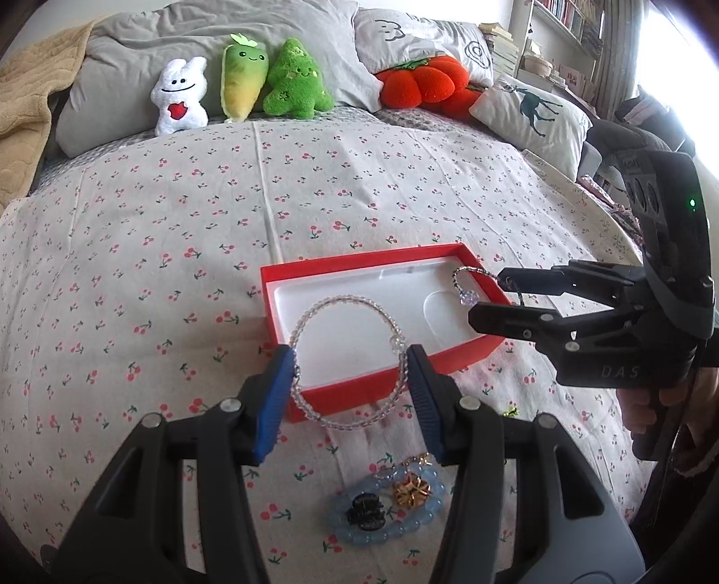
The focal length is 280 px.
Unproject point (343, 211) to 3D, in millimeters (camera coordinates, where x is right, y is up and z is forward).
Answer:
(-5, 80, 305)

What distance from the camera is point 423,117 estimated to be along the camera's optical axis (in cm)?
64.9

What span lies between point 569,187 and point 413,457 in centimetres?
64.4

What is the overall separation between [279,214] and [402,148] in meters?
0.26

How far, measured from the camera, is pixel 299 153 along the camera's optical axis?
36.0 cm

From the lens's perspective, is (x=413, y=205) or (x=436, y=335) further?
(x=413, y=205)

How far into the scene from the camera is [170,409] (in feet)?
0.48

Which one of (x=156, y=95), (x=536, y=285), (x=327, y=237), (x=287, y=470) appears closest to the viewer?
(x=287, y=470)

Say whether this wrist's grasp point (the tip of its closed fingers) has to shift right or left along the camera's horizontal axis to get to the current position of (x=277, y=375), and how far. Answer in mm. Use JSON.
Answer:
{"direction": "left", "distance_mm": 25}

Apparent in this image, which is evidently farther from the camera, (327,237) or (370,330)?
(327,237)

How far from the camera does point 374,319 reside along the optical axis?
0.19 metres

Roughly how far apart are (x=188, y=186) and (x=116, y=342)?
21.4cm

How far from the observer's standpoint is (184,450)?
6.0 cm

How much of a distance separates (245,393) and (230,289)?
0.16 m

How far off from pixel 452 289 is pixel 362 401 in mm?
119

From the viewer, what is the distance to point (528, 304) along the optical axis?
0.27 metres

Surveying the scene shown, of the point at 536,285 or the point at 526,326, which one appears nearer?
the point at 526,326

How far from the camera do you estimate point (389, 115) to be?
2.291 ft

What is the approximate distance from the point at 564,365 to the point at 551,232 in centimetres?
42.2

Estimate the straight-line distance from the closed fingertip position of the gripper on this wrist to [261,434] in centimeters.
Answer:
6.8

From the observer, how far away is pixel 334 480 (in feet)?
0.46

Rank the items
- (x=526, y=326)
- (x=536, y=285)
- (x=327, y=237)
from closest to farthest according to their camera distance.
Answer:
(x=526, y=326), (x=536, y=285), (x=327, y=237)

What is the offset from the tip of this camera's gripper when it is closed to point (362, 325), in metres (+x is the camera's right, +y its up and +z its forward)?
(0.011, 0.006, 0.053)

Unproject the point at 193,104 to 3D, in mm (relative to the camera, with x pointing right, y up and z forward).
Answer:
(-305, 353, 402)

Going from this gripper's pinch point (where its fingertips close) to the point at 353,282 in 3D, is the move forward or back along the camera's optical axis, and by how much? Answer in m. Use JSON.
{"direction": "forward", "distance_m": 0.076}

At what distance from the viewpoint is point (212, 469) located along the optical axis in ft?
0.16

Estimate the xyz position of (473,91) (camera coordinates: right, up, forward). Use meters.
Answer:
(0.432, 0.656, 0.708)
